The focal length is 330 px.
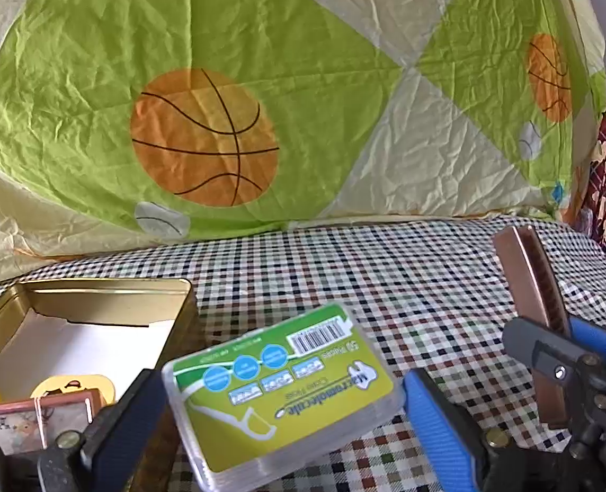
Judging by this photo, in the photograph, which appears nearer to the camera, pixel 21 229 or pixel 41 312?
pixel 41 312

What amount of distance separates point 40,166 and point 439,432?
1.365 feet

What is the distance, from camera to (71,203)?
1.016 ft

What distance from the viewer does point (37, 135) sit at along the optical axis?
0.251 meters

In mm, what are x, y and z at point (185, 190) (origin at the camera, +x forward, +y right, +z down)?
(332, -126, -63)

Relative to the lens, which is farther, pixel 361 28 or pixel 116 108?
pixel 361 28

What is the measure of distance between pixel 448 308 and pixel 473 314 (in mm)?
24

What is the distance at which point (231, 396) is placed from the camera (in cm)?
9.5

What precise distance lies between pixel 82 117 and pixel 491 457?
0.391 m

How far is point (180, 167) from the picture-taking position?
0.317 m

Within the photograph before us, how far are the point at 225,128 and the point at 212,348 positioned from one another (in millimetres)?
264

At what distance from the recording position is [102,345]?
21.0 cm

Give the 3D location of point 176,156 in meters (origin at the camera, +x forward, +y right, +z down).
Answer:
(0.311, -0.130, -0.096)

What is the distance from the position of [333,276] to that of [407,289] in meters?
0.072

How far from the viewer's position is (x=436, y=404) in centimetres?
8.3

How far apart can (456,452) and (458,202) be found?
420 millimetres

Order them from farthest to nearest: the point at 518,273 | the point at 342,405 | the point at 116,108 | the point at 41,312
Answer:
the point at 116,108, the point at 41,312, the point at 518,273, the point at 342,405

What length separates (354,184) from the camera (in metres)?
0.382

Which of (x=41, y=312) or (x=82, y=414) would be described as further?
(x=41, y=312)

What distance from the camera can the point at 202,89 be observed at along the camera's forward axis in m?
0.289

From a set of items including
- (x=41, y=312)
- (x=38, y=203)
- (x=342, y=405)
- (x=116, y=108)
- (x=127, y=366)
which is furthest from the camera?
(x=38, y=203)

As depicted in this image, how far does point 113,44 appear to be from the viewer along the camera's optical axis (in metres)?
0.237

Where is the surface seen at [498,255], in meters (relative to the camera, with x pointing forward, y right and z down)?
(0.131, 0.091, 0.002)
